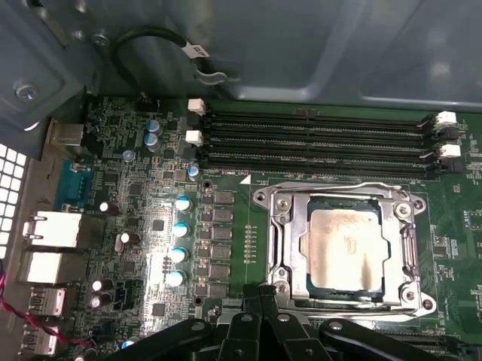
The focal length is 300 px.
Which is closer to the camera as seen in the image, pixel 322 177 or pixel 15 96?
pixel 15 96

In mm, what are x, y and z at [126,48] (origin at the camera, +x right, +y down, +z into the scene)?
(-57, -68, 149)

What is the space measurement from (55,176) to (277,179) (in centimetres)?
12.5

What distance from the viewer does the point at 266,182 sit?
179 millimetres

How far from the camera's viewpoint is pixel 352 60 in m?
0.153

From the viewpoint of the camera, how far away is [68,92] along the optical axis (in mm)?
137

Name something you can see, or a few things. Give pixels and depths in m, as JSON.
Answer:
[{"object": "green motherboard", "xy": [135, 225], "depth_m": 0.173}]

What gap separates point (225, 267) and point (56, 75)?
0.401 feet

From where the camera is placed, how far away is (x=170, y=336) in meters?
0.097

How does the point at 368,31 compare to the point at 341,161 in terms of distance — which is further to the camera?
the point at 341,161

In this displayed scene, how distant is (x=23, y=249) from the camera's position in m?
0.141

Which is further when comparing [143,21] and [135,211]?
[135,211]

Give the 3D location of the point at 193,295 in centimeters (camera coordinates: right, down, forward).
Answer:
(-2.5, 6.2, 16.4)

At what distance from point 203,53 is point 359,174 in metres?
0.113

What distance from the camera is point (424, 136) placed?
18.1cm

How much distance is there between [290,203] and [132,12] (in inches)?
4.84

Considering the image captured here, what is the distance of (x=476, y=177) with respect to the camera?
0.181 metres

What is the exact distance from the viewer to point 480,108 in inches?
7.43
